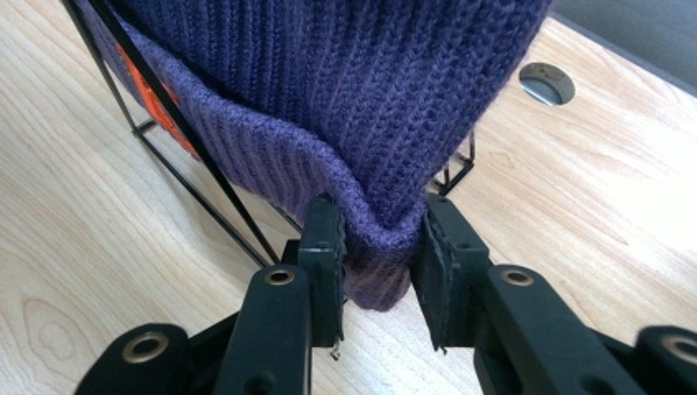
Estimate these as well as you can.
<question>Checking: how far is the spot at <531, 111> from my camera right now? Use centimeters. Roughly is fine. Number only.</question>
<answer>29</answer>
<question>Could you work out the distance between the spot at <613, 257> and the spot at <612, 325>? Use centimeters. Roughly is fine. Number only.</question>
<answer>5</answer>
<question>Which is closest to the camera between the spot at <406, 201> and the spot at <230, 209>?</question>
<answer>spot at <406, 201></answer>
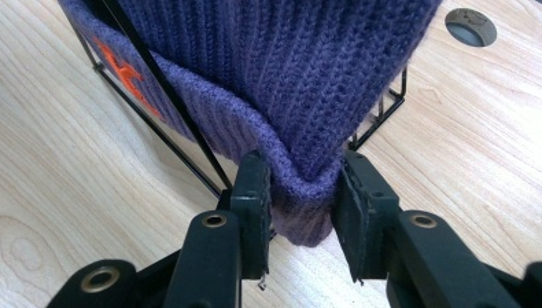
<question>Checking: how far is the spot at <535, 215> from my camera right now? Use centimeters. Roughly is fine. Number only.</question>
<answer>21</answer>
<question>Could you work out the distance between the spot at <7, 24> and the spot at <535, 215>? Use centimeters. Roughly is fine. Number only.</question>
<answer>44</answer>
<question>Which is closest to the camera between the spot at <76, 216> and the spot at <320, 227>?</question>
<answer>spot at <320, 227></answer>
